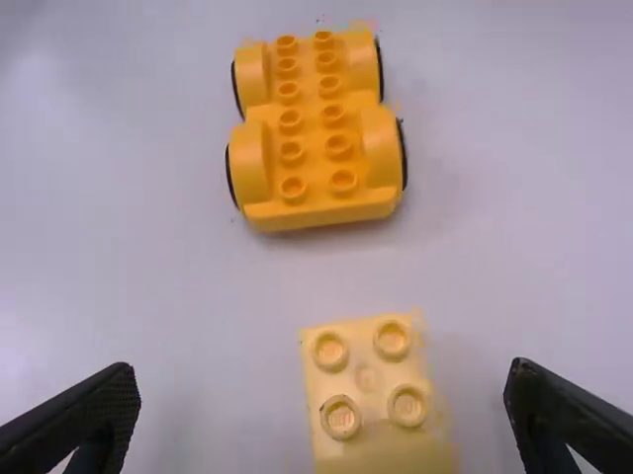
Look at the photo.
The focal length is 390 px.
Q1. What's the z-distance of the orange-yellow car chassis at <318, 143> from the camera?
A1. 13.6 centimeters

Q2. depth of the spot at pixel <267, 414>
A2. 11.5 centimeters

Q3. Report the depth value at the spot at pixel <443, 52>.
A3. 18.8 centimeters

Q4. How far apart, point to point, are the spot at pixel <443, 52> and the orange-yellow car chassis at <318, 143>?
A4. 9.9 centimeters

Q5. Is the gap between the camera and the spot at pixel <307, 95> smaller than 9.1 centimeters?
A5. no

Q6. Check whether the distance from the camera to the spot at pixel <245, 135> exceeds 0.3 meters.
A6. no

